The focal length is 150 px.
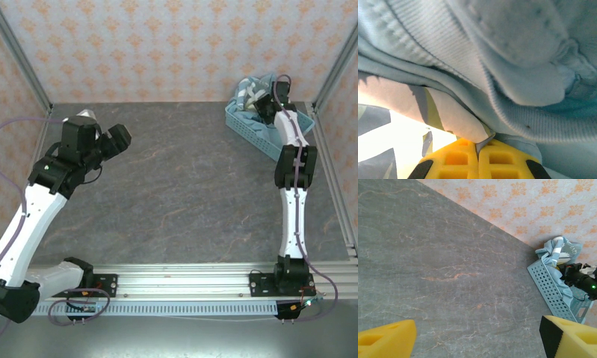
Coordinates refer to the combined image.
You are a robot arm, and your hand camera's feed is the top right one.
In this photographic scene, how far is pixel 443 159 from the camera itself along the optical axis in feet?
0.211

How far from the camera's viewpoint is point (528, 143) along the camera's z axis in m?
0.081

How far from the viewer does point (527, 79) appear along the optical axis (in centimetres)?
6.1

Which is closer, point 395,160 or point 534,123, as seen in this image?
point 534,123

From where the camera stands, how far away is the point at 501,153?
7.1 cm

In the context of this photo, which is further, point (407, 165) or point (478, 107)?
point (407, 165)

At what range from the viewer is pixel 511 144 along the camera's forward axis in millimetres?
81

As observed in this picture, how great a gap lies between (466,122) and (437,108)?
1.5 cm

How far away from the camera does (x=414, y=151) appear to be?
121 mm

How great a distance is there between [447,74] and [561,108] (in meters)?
0.054

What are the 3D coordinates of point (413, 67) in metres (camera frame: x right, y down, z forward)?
(-0.028, -0.009, 0.062)

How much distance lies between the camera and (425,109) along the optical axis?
0.064m

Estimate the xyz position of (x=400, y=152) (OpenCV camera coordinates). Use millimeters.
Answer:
(-66, 54, 122)

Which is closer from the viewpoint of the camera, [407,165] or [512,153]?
[512,153]

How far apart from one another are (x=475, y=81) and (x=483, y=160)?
3.4 cm

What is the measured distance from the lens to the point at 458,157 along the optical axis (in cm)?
7.1

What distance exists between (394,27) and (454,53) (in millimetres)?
22

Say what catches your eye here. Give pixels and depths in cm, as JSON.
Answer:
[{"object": "t-shirt cloth", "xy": [485, 139], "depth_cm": 7.9}]
